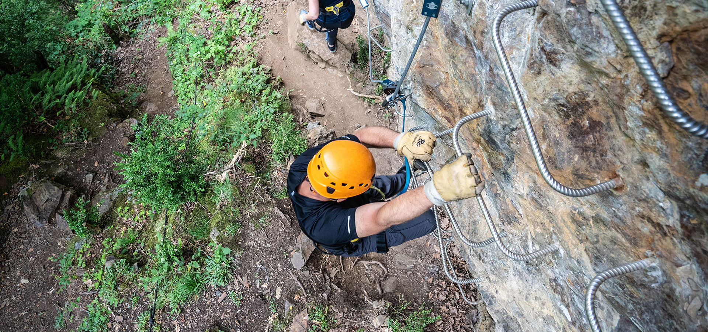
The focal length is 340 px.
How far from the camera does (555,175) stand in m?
1.78

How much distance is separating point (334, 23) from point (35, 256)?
5.64 m

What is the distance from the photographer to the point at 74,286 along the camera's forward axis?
468 centimetres

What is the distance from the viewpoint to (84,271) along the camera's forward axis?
15.4 feet

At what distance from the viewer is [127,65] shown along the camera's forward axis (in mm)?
7090

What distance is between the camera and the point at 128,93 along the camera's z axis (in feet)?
21.6

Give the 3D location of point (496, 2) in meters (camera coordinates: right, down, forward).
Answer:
(0.77, -0.89, 1.82)

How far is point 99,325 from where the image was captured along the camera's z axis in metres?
4.34

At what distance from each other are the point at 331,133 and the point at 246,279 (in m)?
2.40

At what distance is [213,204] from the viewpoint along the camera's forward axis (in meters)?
4.62

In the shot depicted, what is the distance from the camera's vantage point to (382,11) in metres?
4.92

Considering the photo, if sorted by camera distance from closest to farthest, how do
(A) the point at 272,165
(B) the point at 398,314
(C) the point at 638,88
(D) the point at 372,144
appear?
(C) the point at 638,88 → (D) the point at 372,144 → (B) the point at 398,314 → (A) the point at 272,165

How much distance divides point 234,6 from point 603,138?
23.2ft

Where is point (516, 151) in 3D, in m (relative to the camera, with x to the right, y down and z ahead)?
(0.99, -0.09, 2.05)

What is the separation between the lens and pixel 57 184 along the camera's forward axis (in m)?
5.13

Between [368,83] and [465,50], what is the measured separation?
3.53 meters

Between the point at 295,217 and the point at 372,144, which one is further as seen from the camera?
the point at 295,217

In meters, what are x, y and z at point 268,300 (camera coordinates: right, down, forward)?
(-1.02, 1.61, 4.01)

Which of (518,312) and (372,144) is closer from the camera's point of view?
(518,312)

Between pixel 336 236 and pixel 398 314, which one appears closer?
pixel 336 236

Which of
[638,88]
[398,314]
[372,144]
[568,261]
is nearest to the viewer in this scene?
[638,88]

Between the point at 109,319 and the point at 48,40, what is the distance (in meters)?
5.99

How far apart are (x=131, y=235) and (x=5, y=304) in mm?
1961
